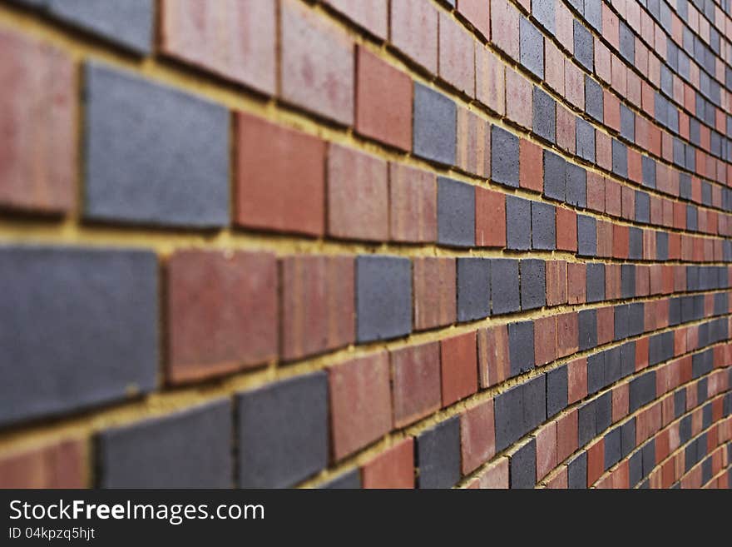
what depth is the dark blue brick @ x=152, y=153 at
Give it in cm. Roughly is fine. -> I'd estimate 53 cm.
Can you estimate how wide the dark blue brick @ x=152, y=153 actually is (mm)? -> 98 mm
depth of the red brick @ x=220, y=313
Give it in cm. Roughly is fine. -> About 57 cm from the camera.
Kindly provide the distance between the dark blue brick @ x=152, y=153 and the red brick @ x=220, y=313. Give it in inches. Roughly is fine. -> Close to 4 in.
